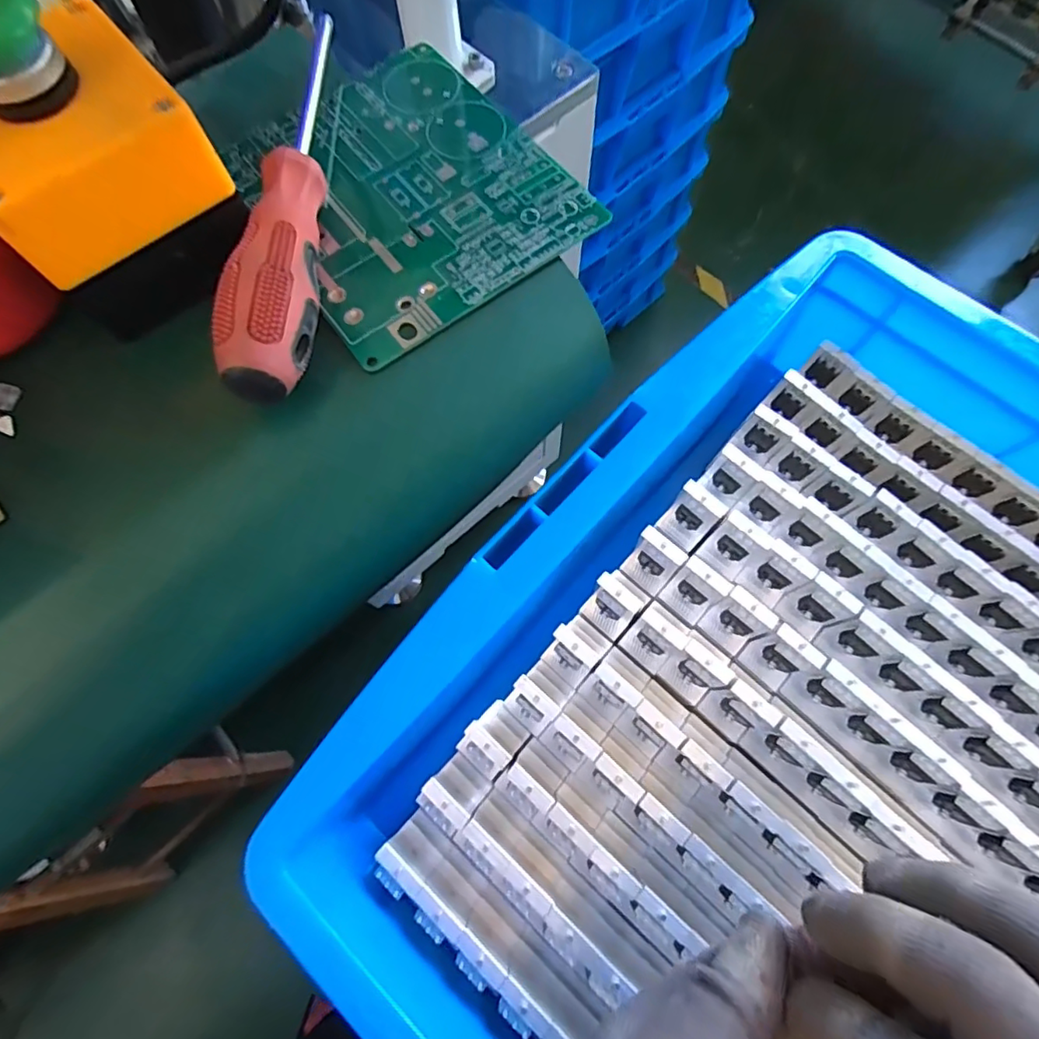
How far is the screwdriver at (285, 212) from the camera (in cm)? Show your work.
Edges: (316, 21), (294, 389)
Real size parallel to the image plane ≈ 14.6 cm
Apparent size = √((316 - 294)² + (389 - 21)²) = 369 px
Focal length ≈ 580 px
Distance = focal length · real size / apparent size = 580 · 14.6 / 369 = 22.9 cm
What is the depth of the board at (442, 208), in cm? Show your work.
Edges: (322, 315), (560, 164)
Real size parallel to the image plane ≈ 12.2 cm
Apparent size = √((560 - 322)² + (315 - 164)²) = 282 px
Distance = focal length · real size / apparent size = 580 · 12.2 / 282 = 25.1 cm
